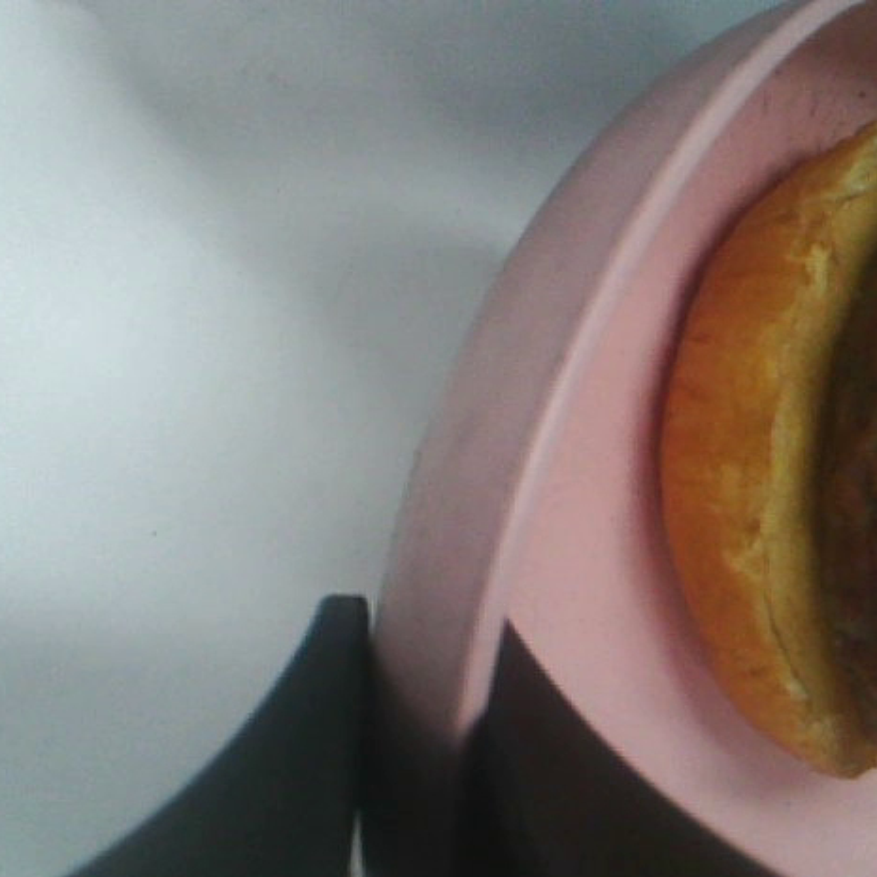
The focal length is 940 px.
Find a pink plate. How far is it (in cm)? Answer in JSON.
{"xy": [589, 570], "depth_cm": 13.3}
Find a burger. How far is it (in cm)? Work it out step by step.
Location: (832, 451)
Edges: (830, 148), (830, 774)
Size in pixels = 774 - 148 = 626 px
Actual size: about 8.7 cm
Depth = focal length * actual size / size in pixels = 940 * 8.7 / 626 = 13.1 cm
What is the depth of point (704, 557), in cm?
13.4
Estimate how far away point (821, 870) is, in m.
0.16
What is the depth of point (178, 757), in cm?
24.9
